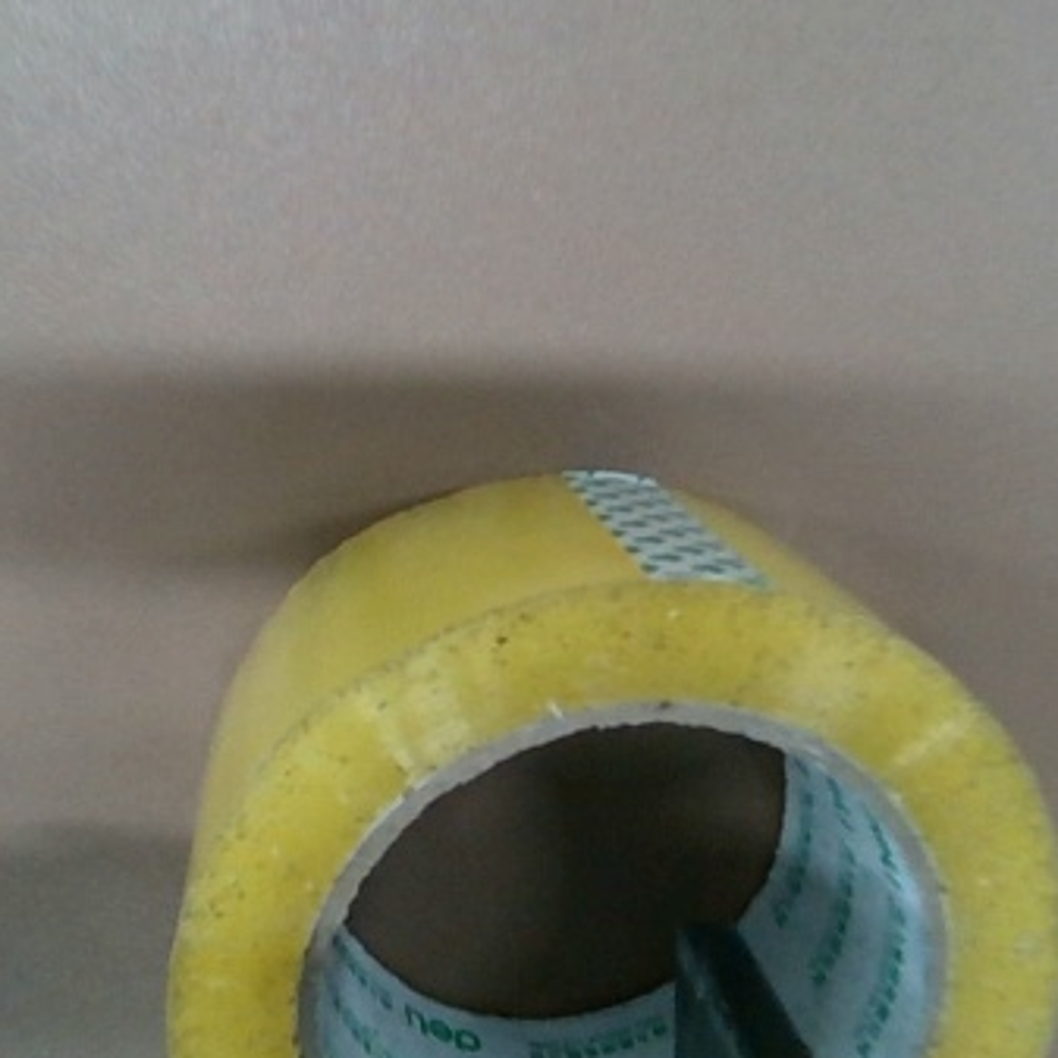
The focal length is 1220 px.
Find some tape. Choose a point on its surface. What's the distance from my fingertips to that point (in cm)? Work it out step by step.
Where the fingertips would meet: at (319, 951), depth ~ 16.4 cm
Tape: at (585, 657), depth ~ 12.8 cm
Ahead = object depth - fingertip depth = 12.8 - 16.4 = -3.6 cm
Right of the fingertips ~ 3.0 cm
Down from the fingertips ~ -4.5 cm
Distance = sqrt(ahead**2 + right**2 + down**2) = sqrt((-3.6)**2 + 3.0**2 + (-4.5)**2) = 6.5 cm
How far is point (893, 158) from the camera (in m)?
0.171
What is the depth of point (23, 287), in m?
0.165
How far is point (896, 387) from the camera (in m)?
0.179
